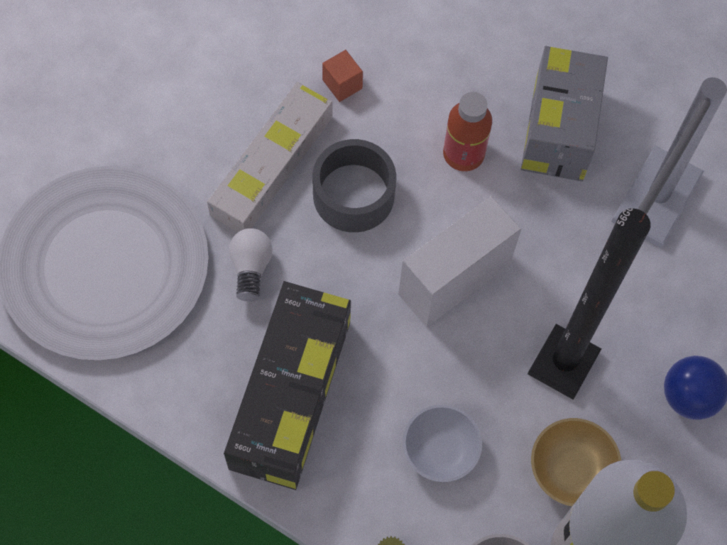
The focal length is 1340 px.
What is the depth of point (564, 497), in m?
1.374
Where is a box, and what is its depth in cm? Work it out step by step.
Pixel: (564, 113)
Edges: (555, 176), (575, 51)
Size in pixels = √((575 − 555)² + (176 − 51)²) = 127 px
Actual size ≈ 14.0 cm
Depth = focal length × actual size / size in pixels = 1340 × 14.0 / 127 = 147.7 cm
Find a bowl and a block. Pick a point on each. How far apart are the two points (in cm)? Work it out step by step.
Bowl: at (571, 458), depth ≈ 139.9 cm
Block: at (342, 75), depth ≈ 152.4 cm
Offset in the image plane ≈ 48.0 cm
Depth offset = 152.4 − 139.9 = 12.5 cm
Distance = √(offset in the image plane² + depth offset²) = √(48.0² + 12.5²) = 49.6 cm
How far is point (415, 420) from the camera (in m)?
1.392
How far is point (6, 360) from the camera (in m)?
2.313
